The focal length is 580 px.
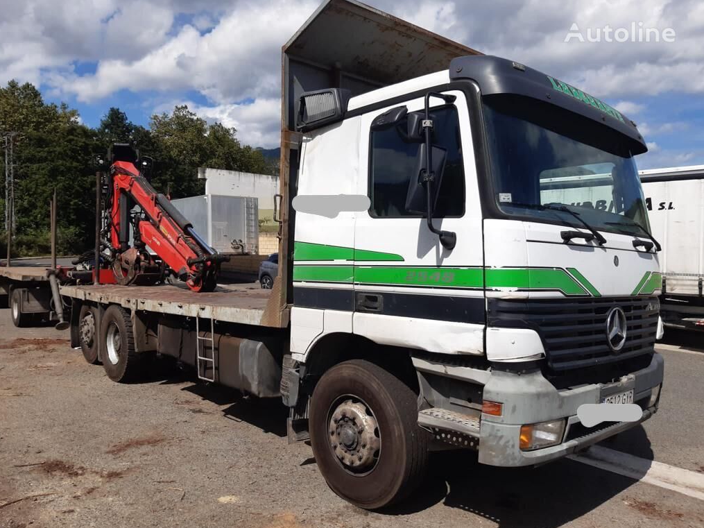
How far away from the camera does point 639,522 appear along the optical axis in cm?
380

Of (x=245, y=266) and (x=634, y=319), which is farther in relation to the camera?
(x=245, y=266)

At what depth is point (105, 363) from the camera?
25.9 feet

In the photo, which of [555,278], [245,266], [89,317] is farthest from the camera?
[245,266]

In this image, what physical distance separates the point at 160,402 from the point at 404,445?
4140 millimetres

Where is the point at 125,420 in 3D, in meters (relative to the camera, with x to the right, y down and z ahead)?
(-2.36, 1.63, 6.02)

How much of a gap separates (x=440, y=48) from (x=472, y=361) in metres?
3.51

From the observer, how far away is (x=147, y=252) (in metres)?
9.82

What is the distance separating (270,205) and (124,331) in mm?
34729

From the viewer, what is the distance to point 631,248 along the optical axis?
3.98 m

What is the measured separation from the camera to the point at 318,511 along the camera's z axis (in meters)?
3.94

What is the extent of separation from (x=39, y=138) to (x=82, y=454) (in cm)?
5391

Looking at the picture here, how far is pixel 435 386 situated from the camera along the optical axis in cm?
363

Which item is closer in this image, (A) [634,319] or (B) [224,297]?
(A) [634,319]

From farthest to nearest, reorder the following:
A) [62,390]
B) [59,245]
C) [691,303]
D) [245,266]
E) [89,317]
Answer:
[59,245]
[245,266]
[691,303]
[89,317]
[62,390]

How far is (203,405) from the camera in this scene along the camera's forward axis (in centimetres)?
668

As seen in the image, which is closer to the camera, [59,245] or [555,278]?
[555,278]

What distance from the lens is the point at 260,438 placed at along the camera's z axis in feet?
18.0

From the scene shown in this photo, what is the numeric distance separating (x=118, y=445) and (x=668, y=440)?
16.8ft

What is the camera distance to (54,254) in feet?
37.5

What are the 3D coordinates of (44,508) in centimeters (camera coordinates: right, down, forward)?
(-213, 169, 399)

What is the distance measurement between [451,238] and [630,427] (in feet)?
6.07

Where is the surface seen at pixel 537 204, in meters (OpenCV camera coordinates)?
(1.13, -0.36, 3.52)
